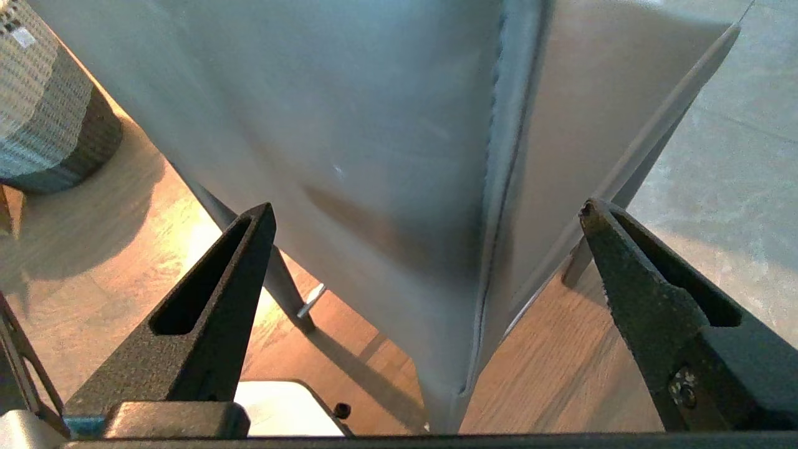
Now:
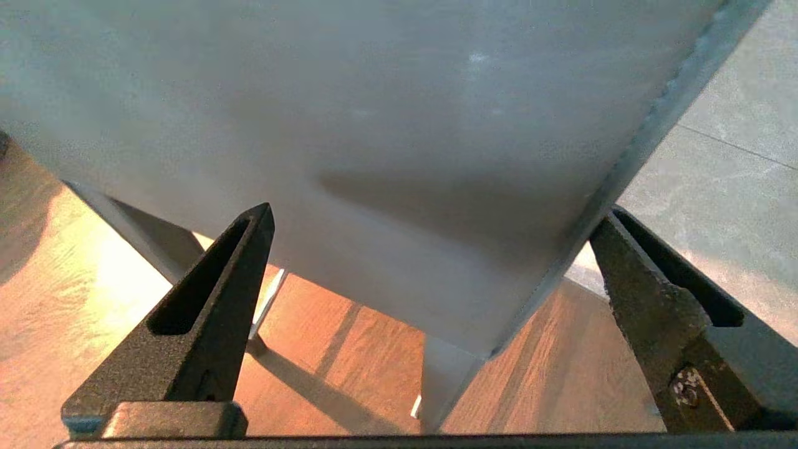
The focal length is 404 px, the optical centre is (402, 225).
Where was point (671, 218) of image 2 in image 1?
[744, 226]
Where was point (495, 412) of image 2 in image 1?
[545, 408]
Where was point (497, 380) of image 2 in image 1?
[552, 374]
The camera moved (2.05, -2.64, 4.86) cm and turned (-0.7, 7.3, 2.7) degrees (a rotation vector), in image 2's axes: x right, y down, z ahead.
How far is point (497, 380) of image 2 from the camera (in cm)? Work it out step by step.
In image 1: (552, 374)
Lens distortion: small
Corrected for the turn = (552, 374) rotated by (0.7, -7.3, -2.7) degrees = (502, 357)
Disparity in y = 357 − 380 = -23 px
Pixels from centre = 357 − 225 = 132 px
Depth = (focal length × move down − pixels from centre × move ahead) ÷ disparity = (404 × (-2.64) − 132 × 4.86) ÷ (-23) = (-1066.56 − 641.52) ÷ (-23) = -1708.08 ÷ (-23) = 74.3 cm
